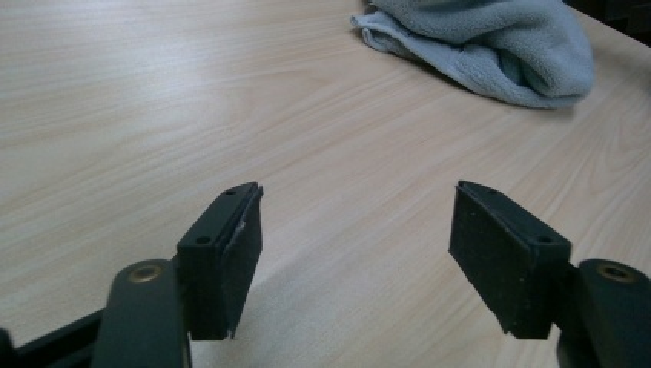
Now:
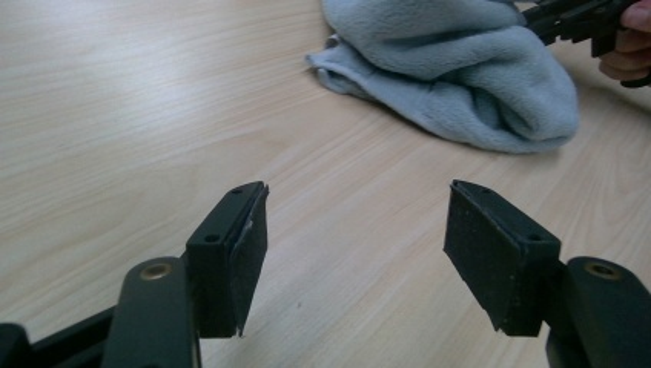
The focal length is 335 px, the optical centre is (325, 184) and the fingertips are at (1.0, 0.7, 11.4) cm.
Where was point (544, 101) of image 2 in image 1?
[561, 62]
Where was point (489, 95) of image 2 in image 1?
[512, 56]
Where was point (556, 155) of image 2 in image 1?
[570, 110]
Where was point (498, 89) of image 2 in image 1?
[520, 51]
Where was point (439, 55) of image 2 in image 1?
[469, 21]
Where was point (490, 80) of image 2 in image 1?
[514, 42]
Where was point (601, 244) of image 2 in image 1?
[601, 186]
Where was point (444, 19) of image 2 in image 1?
out of view
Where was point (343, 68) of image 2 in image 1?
[385, 27]
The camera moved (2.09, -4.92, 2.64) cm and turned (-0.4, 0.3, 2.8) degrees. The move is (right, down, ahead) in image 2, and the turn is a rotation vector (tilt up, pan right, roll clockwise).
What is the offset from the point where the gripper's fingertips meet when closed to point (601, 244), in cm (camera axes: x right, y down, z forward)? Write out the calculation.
In image 1: (601, 186)
Lens distortion: small
Without the rotation = (601, 186) rotated by (0.4, -0.3, -2.8) degrees = (598, 170)
Shift in y = 170 − 244 = -74 px
Pixels from centre = 170 − 184 = -14 px
Depth = (focal length × move down − pixels from centre × move ahead) / shift = (335 × (-4.92) − (-14) × 2.64) / (-74) = (-1648.2 − (-36.96)) / (-74) = -1611.24 / (-74) = 21.8 cm
Right of the camera ≈ 18.2 cm
Down from the camera ≈ 4.0 cm
Offset = (right, down, depth) − fingertips = (18.2, 4.0, 21.8) − (1.0, 0.7, 11.4) = (17.2, 3.3, 10.4) cm
Between the fingers? no
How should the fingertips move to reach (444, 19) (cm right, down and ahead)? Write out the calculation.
In image 1: out of view, so can't triangulate
Estimated depth ≈ 21.6 cm
Right of the camera ≈ 7.7 cm
Down from the camera ≈ -10.8 cm
Offset = (right, down, depth) − fingertips = (7.7, -10.8, 21.6) − (1.0, 0.7, 11.4) = (6.7, -11.5, 10.2) cm
Between the fingers? no
